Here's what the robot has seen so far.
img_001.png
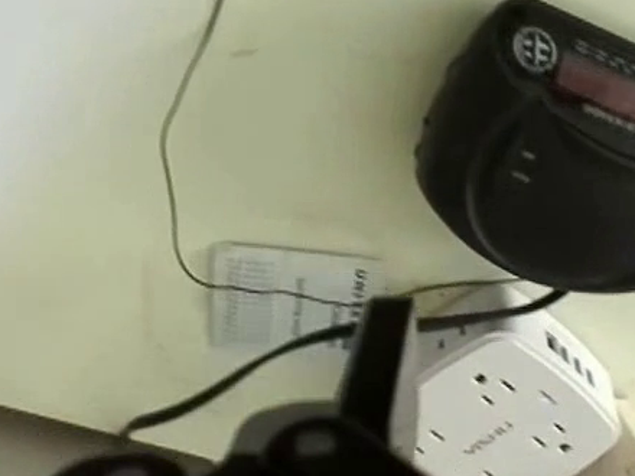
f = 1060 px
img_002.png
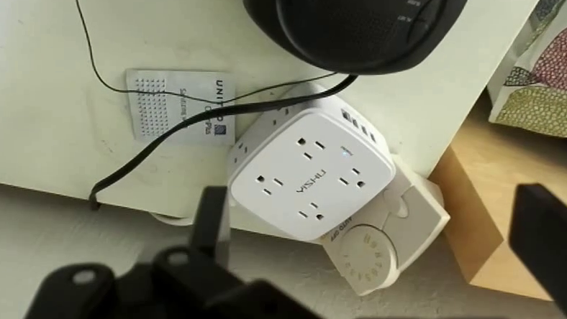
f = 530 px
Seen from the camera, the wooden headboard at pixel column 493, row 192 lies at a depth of 44 centimetres.
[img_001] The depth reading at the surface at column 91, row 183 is 49 centimetres.
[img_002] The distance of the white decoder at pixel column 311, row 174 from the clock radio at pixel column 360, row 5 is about 14 centimetres.
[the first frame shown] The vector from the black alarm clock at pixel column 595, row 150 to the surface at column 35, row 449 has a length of 35 centimetres.
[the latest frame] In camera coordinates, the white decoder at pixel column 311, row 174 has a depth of 39 centimetres.
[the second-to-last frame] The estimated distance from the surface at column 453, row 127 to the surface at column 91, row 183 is 17 centimetres.
